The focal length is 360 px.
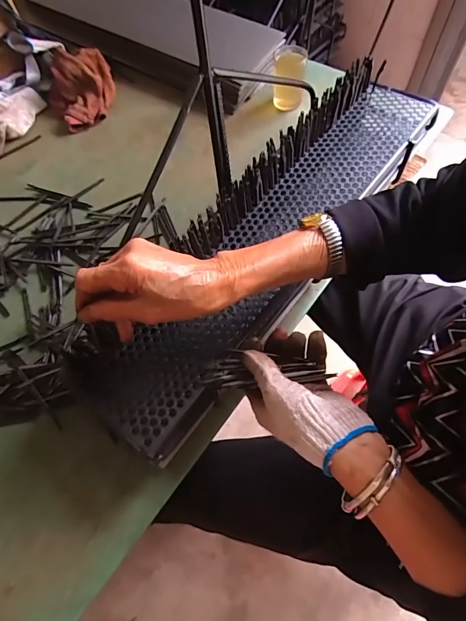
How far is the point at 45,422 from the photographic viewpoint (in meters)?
0.447

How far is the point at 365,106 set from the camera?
538mm

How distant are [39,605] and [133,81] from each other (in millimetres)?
867

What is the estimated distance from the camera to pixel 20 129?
0.696 m

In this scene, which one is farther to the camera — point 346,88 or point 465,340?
point 346,88

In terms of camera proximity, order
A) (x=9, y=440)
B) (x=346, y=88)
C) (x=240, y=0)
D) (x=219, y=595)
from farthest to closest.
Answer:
(x=240, y=0) → (x=219, y=595) → (x=346, y=88) → (x=9, y=440)

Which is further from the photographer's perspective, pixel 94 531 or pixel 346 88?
pixel 346 88

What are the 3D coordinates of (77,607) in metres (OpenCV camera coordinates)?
(-0.158, 0.303, 0.371)

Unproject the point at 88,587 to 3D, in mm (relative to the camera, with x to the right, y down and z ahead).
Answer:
(-150, 288, 379)

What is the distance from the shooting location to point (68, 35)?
34.55 inches

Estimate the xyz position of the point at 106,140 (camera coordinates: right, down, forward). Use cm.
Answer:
(-23.7, -31.8, 68.2)

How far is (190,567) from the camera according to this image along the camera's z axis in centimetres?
87.8

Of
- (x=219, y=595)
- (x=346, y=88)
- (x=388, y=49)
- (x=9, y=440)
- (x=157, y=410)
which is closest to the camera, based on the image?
(x=157, y=410)

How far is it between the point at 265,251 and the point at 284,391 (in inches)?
4.99

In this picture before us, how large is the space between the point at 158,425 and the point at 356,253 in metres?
0.258

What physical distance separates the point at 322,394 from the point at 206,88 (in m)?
0.309

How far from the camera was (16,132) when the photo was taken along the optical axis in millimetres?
694

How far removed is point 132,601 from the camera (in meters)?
0.841

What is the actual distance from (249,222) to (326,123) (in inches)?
7.31

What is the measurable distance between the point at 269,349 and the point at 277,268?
3.44 inches

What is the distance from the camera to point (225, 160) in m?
0.428

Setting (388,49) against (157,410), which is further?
(388,49)

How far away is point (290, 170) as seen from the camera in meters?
0.493
